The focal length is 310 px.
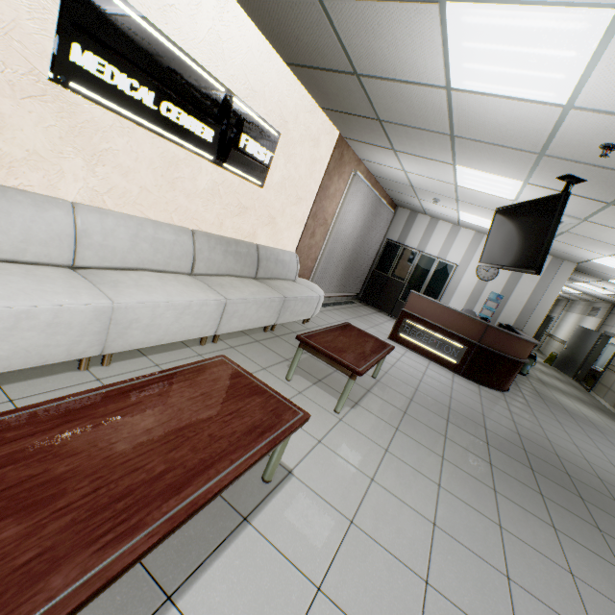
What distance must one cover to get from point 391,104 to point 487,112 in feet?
3.60

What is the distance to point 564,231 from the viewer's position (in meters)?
5.62

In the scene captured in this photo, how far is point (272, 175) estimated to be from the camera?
442cm

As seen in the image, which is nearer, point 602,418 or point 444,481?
point 444,481

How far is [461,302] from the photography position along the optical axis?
30.3 feet

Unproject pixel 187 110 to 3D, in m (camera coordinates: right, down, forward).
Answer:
(-1.15, -1.90, 2.95)

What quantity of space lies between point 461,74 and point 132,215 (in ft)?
10.5

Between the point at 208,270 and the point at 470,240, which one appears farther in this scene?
the point at 470,240

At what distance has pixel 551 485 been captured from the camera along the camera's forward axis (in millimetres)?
3422

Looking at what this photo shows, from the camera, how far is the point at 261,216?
15.2 feet

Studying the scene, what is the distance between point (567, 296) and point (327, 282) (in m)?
15.4

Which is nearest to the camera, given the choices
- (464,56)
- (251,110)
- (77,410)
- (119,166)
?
(77,410)

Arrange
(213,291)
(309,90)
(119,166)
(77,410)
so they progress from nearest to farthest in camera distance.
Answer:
1. (77,410)
2. (119,166)
3. (213,291)
4. (309,90)

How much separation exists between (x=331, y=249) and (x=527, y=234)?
388 centimetres

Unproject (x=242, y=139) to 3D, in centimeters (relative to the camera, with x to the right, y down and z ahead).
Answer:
(-76, -197, 360)

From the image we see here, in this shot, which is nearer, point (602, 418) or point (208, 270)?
point (208, 270)

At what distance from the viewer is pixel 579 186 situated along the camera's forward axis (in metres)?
3.82

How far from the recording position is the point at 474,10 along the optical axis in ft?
6.63

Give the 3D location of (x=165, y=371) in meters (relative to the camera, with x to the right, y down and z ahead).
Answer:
(-0.84, 0.38, 1.81)

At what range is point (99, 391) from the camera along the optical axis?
147cm

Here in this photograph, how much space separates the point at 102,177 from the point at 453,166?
15.5 ft

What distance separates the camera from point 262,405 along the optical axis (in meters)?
1.86

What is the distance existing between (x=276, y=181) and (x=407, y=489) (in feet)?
13.5
